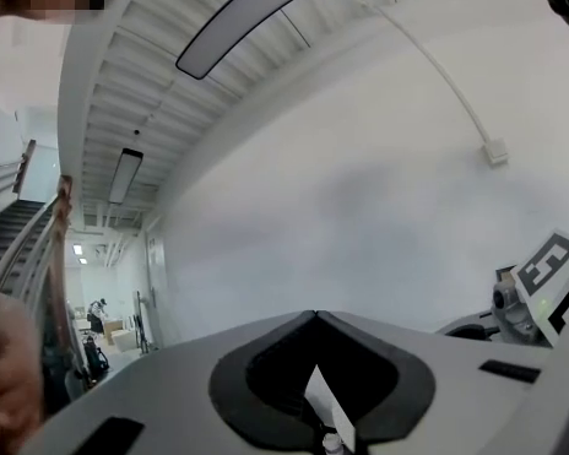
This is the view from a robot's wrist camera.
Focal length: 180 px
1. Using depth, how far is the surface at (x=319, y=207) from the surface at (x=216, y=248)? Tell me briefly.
Roughly 0.972 m.
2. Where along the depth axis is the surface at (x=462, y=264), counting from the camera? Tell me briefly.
0.492 m or so.
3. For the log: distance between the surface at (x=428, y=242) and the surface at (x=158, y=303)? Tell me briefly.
Around 3.485 m.
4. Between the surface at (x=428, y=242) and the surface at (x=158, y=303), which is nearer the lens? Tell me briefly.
The surface at (x=428, y=242).
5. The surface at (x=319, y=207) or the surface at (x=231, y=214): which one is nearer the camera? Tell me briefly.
The surface at (x=319, y=207).
